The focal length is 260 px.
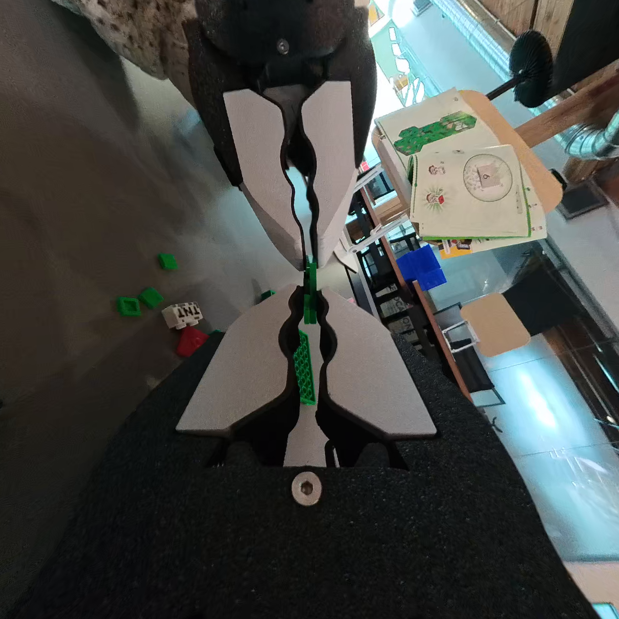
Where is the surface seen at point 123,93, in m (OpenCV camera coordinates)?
(-0.120, -0.139, 0.167)

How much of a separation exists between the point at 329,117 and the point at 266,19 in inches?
1.89

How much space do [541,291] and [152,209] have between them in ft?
5.587

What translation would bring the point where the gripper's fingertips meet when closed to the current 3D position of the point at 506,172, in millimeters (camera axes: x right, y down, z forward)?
(328, -218, 290)

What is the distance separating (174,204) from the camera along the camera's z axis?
0.169 meters

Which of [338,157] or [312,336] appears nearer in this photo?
[338,157]

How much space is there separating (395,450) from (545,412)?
13.124ft

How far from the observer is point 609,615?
174.5 centimetres

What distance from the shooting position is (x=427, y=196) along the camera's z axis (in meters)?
0.421

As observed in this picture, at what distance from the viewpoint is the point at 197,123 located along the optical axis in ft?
0.771

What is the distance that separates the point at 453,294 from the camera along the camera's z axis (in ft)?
12.204

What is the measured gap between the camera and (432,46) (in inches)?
172.89

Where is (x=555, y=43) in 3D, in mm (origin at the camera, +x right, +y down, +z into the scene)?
(3054, -3306, 3226)

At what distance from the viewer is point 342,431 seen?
0.070 meters

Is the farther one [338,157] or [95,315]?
[338,157]

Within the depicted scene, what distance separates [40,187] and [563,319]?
171.3 centimetres

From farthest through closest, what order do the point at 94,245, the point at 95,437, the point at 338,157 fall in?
the point at 338,157, the point at 94,245, the point at 95,437

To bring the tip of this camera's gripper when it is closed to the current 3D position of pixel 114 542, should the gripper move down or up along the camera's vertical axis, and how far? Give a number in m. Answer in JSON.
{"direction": "down", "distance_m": 0.048}

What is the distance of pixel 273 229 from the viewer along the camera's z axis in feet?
0.459

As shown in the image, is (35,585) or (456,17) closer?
(35,585)

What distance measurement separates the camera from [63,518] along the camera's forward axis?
7.5 cm

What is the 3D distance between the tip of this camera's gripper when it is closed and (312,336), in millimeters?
131

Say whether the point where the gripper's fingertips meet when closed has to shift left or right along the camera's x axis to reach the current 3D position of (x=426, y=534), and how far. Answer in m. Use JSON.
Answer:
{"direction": "right", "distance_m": 0.020}

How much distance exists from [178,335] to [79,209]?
2.72 inches

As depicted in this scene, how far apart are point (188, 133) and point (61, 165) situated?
13.1 cm

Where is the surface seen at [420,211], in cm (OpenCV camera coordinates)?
(17.9, -15.7, 41.8)

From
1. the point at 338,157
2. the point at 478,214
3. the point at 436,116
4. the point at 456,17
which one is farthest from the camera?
the point at 456,17
